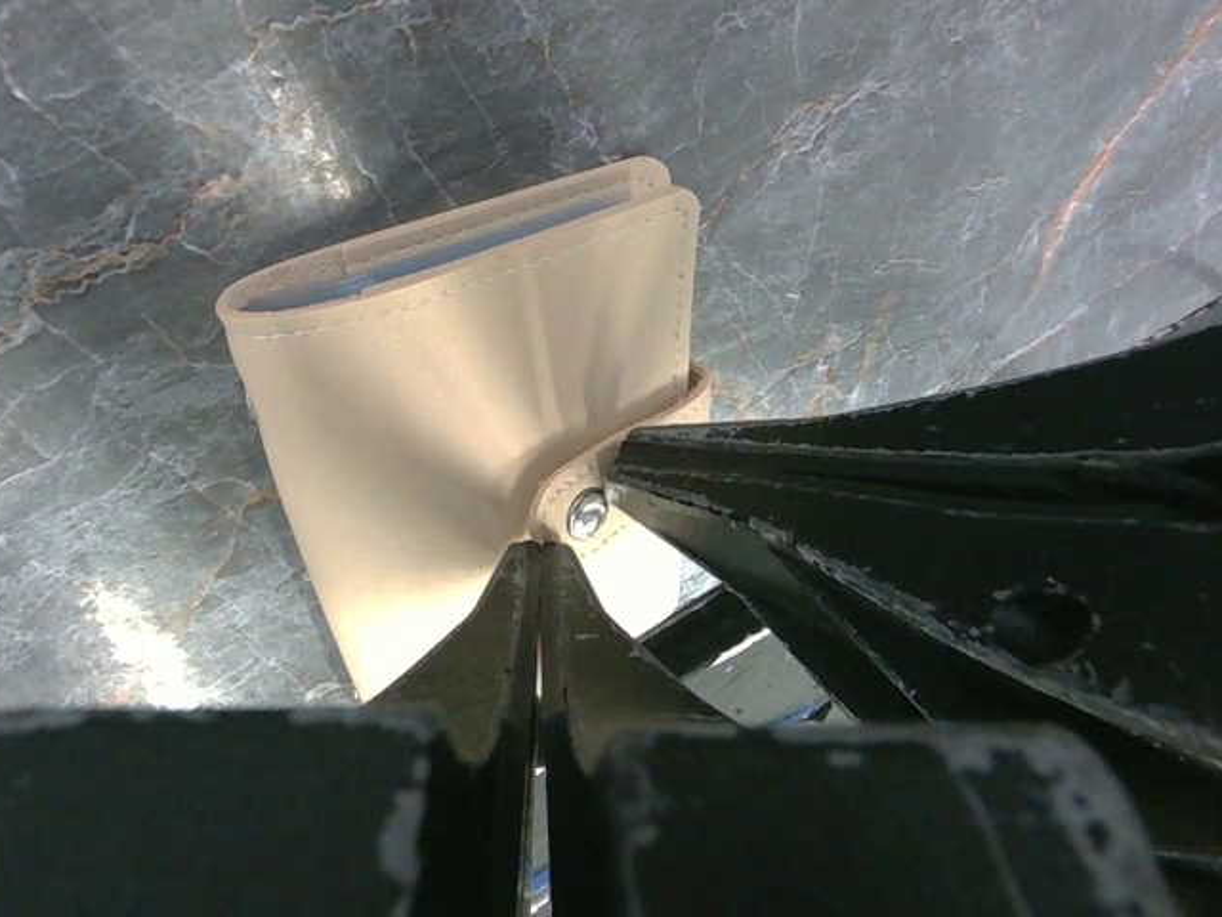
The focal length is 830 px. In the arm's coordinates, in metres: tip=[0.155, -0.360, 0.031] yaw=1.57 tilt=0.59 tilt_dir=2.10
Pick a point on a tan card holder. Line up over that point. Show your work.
Tan card holder: at (457, 348)
Going straight down, the gripper lands at: (483, 497)
Offset right in the image ≈ -0.012 m
Offset up in the image ≈ 0.045 m
Image right, in the arm's axes = (cos(yaw), sin(yaw)) = (cos(1.57), sin(1.57)) = (0.001, 1.000)
Image up, in the arm's axes = (-sin(yaw), cos(yaw)) = (-1.000, 0.001)
Move = offset right × image right + offset up × image up = -0.012 × (0.001, 1.000) + 0.045 × (-1.000, 0.001) = (-0.045, -0.012) m
Goal = tip + move = (0.155, -0.360) + (-0.045, -0.012) = (0.110, -0.372) m
Distance to move = √((-0.045)² + (-0.012)²) = 0.047 m
Lined up already (within 0.02 m)? 0.047 ≥ 0.02, so no
